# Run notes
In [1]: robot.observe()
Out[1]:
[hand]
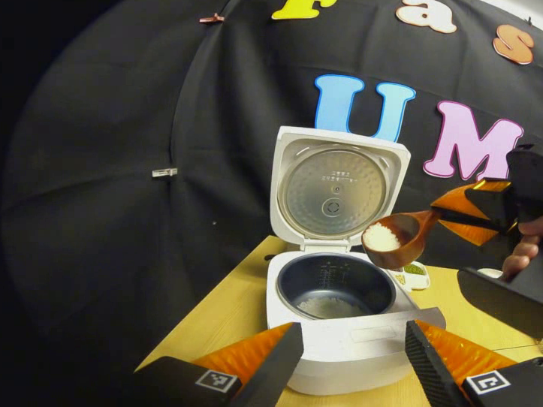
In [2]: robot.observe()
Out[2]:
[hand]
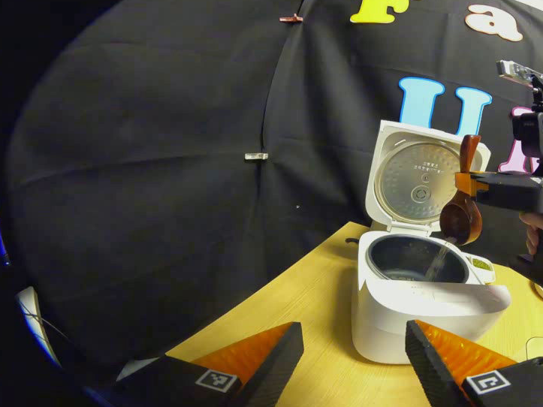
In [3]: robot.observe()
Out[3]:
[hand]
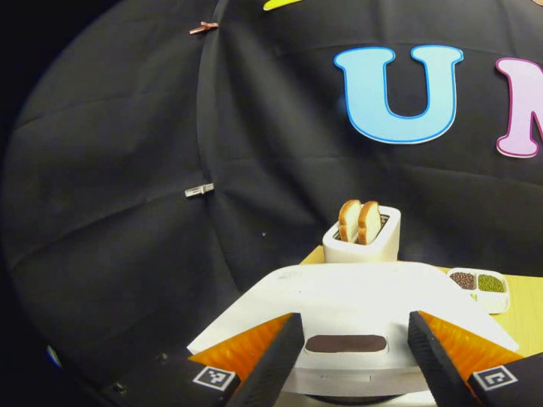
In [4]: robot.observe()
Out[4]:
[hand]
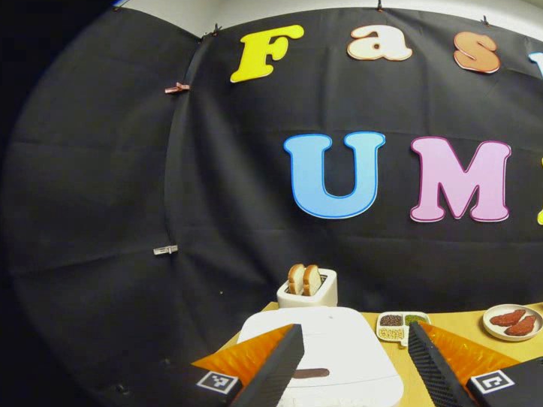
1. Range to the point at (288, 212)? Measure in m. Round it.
0.80
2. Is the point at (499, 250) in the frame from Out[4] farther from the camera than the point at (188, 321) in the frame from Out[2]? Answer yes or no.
no
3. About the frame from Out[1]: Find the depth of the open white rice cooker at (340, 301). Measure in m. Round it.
0.47
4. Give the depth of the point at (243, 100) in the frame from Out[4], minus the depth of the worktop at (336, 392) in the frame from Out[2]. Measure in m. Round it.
0.60
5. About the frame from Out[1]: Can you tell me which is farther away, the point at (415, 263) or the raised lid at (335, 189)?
point at (415, 263)
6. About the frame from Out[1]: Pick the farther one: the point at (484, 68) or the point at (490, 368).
point at (484, 68)
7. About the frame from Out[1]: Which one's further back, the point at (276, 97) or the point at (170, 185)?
point at (170, 185)
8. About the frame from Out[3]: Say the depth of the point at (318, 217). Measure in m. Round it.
0.72
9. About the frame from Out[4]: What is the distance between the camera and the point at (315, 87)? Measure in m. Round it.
0.73
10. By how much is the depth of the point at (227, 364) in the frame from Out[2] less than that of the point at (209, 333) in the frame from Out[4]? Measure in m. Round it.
0.81
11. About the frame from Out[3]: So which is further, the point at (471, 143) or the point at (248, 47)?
point at (248, 47)
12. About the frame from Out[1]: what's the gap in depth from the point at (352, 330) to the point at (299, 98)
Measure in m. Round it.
0.51
